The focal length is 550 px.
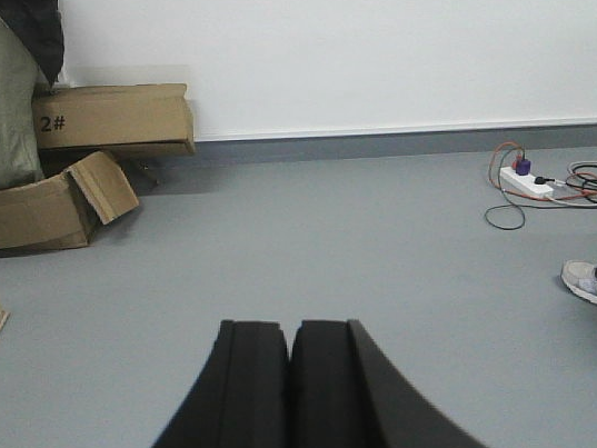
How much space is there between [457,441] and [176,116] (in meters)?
1.861

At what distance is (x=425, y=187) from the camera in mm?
2081

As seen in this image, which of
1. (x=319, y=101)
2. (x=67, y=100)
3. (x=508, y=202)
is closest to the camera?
(x=67, y=100)

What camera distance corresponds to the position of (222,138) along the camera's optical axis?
2198mm

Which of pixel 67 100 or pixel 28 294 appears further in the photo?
pixel 67 100

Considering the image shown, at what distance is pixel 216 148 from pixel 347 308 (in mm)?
1002

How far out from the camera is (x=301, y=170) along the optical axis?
2.205 meters

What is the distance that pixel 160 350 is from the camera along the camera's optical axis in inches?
54.28

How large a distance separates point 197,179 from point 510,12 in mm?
1316

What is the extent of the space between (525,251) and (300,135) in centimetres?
95.7

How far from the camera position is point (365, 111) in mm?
2193

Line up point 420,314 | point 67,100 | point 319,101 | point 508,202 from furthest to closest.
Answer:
point 319,101, point 508,202, point 67,100, point 420,314

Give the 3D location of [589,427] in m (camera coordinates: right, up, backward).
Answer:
(0.613, -0.429, -1.189)

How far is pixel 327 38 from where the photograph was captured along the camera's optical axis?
2013mm

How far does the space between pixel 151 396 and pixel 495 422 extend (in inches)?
29.77

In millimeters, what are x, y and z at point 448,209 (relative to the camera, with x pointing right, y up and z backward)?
(525, 51, -1942)

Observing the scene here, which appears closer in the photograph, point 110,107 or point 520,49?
point 110,107

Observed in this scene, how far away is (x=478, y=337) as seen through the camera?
4.641 ft

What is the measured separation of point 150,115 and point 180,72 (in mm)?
286

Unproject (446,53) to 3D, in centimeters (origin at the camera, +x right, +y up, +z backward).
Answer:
(55.7, 64.2, -208.4)

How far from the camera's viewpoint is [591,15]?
6.711 feet

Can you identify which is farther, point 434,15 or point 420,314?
point 434,15

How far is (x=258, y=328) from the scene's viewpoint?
13.4cm
